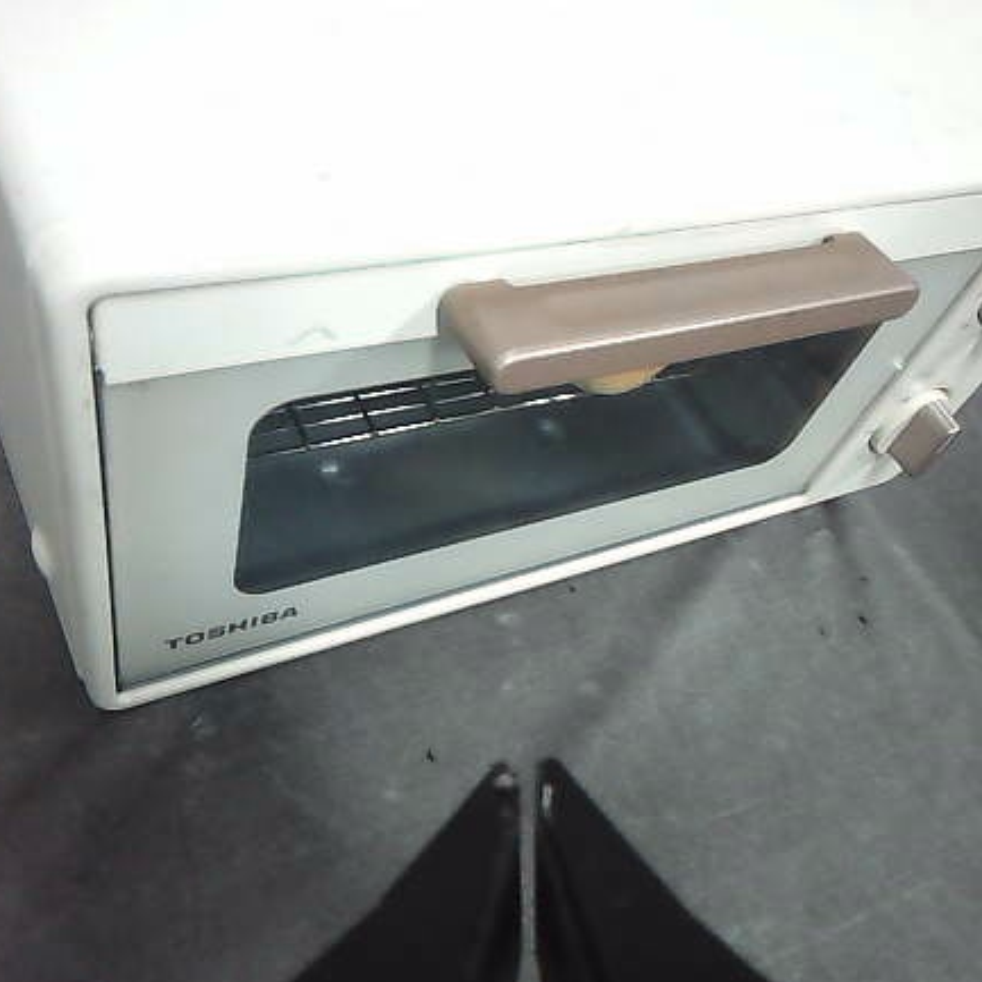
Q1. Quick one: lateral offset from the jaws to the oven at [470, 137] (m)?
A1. left by 0.014

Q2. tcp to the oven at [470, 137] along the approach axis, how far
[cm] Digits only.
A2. 14.5

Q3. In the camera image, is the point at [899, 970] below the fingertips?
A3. yes

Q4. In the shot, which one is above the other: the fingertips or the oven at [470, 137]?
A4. the oven at [470, 137]

